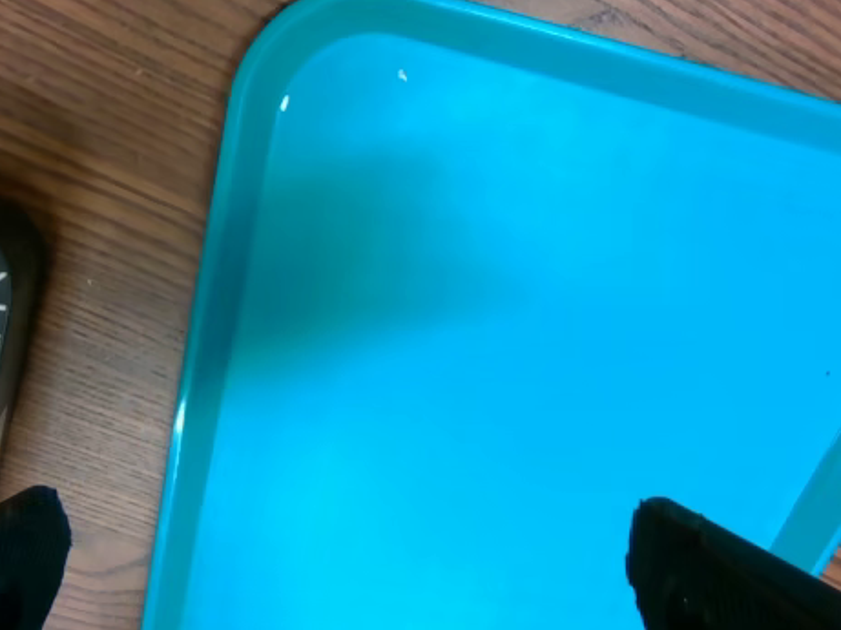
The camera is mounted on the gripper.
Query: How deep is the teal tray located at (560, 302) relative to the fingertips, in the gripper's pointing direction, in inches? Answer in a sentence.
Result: To be level with the teal tray located at (560, 302), the gripper must still advance 5.7 in.
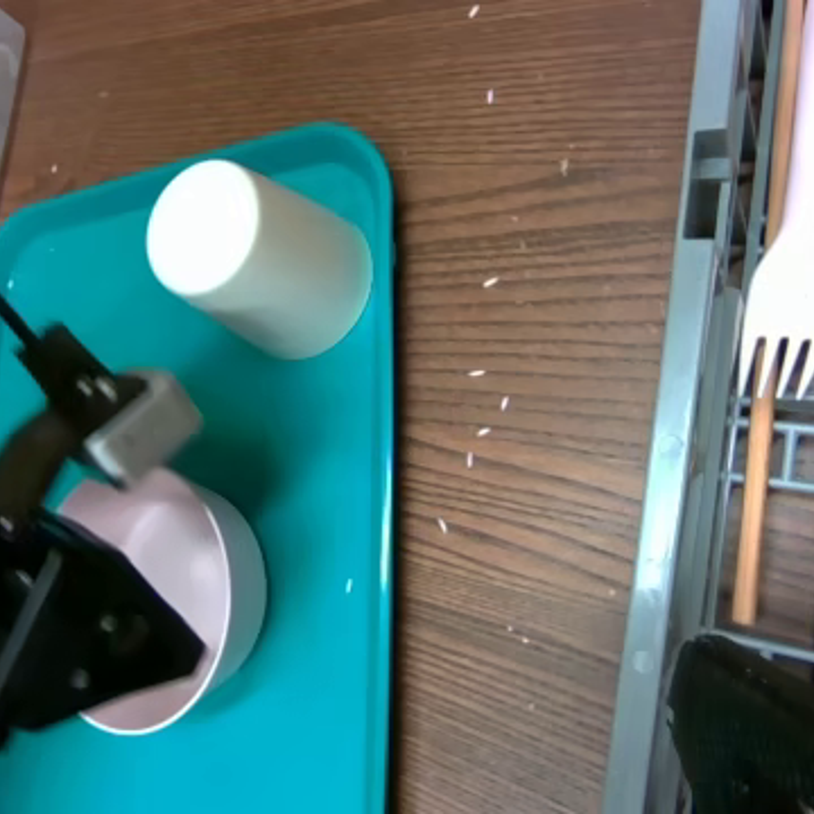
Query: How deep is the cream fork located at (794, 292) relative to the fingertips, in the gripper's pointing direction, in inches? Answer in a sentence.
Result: To be level with the cream fork located at (794, 292), the gripper must still advance 5.8 in.
